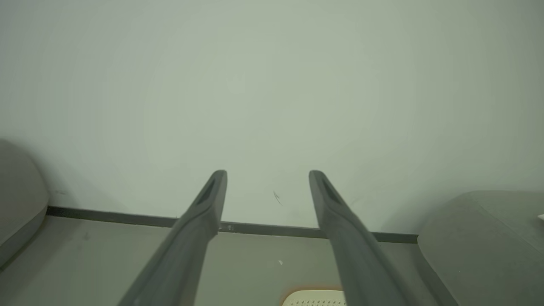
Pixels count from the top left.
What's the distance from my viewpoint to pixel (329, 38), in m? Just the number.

0.479

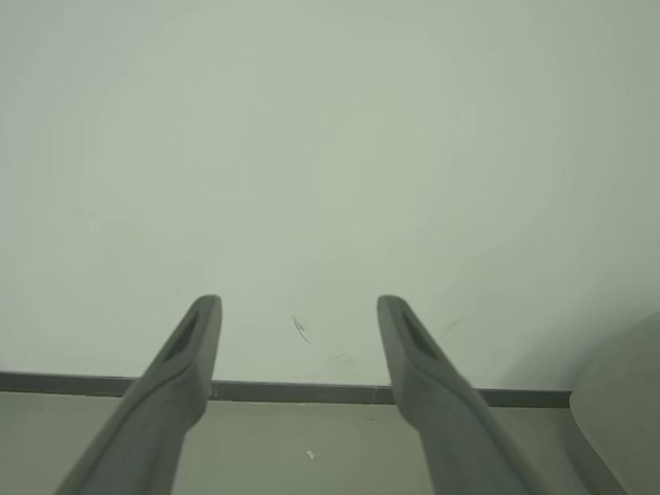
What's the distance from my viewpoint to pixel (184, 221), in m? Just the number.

0.554

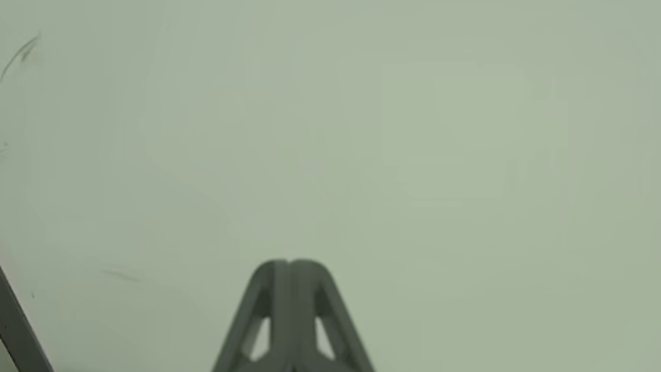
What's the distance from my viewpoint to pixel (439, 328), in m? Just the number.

0.646

